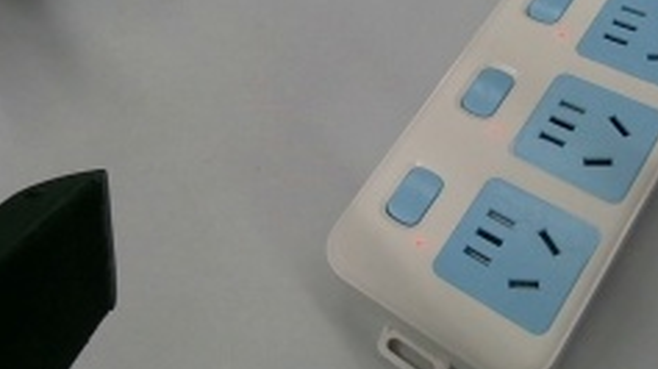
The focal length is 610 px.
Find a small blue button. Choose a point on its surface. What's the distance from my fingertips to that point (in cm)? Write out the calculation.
Where the fingertips would meet: pixel (385, 179), depth ≈ 11.2 cm
Small blue button: pixel (417, 192), depth ≈ 17.8 cm
Forward = object depth - fingertip depth = 17.8 - 11.2 = 6.6 cm
Right of the fingertips ≈ 1.5 cm
Down from the fingertips ≈ 0.8 cm
Straight-line distance = sqrt(forward^2 + right^2 + down^2) = sqrt(6.6^2 + 1.5^2 + 0.8^2) = 6.8 cm
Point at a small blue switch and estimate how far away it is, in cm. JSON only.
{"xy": [487, 92], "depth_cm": 19.0}
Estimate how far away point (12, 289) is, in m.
0.069
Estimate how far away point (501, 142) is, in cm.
18.0
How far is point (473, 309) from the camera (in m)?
0.158
